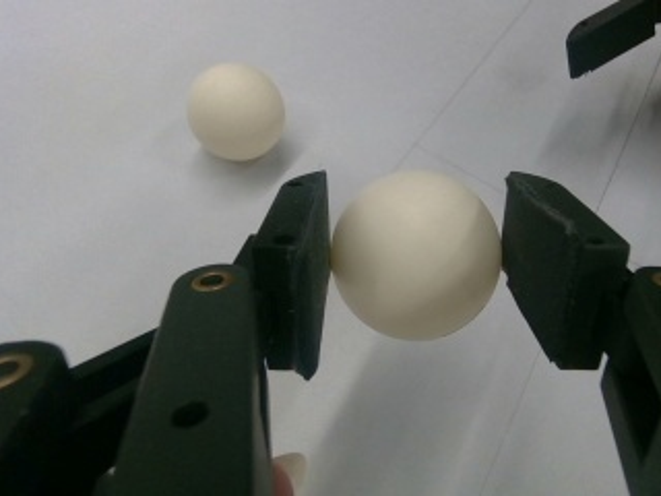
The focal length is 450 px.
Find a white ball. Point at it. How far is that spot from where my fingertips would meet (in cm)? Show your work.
Where the fingertips would meet: at (407, 228), depth ~ 10.8 cm
White ball: at (416, 238), depth ~ 9.5 cm
Ahead = object depth - fingertip depth = 9.5 - 10.8 = -1.3 cm
Right of the fingertips ~ 0.1 cm
Down from the fingertips ~ 0.3 cm
Distance = sqrt(ahead**2 + right**2 + down**2) = sqrt((-1.3)**2 + 0.1**2 + 0.3**2) = 1.3 cm
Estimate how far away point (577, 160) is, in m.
0.232
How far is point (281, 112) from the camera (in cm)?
19.2
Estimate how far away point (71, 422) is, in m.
0.063
